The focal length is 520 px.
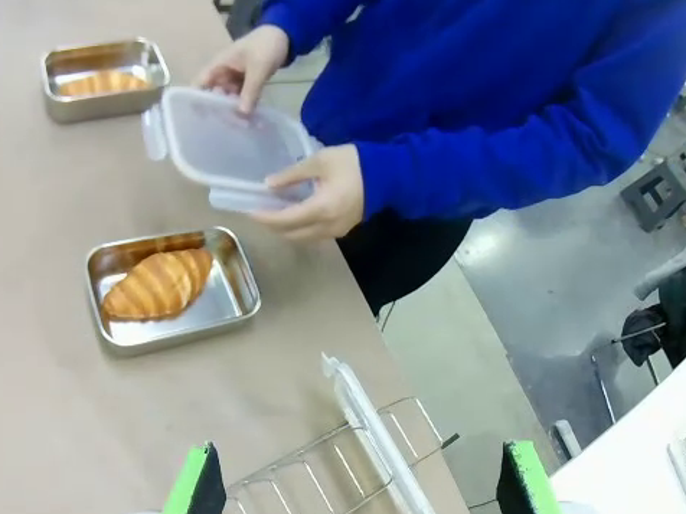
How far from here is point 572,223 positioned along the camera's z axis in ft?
8.778

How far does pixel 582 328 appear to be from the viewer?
2.243 meters

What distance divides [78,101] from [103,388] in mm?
402

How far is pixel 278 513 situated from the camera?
512mm

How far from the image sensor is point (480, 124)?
0.614 meters

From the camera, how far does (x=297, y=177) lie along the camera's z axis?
1.694ft

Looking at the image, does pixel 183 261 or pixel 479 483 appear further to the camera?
pixel 479 483

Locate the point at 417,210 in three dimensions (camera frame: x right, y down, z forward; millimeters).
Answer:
(78, -49, 544)

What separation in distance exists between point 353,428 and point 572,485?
1.210 feet

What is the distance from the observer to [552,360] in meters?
2.049

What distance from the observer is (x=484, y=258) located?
2225 millimetres

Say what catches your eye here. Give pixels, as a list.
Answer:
- clear lid (225,150)
- wire rack (326,475)

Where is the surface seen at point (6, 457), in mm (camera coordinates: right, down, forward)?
(-345, 200, 429)

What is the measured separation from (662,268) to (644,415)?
1219mm

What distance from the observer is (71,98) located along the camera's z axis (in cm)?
64.0

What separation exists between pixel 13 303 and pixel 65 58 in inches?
16.17

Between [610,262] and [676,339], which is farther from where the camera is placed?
[610,262]

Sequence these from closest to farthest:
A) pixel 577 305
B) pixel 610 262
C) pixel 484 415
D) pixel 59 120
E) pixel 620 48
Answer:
pixel 620 48, pixel 59 120, pixel 484 415, pixel 577 305, pixel 610 262
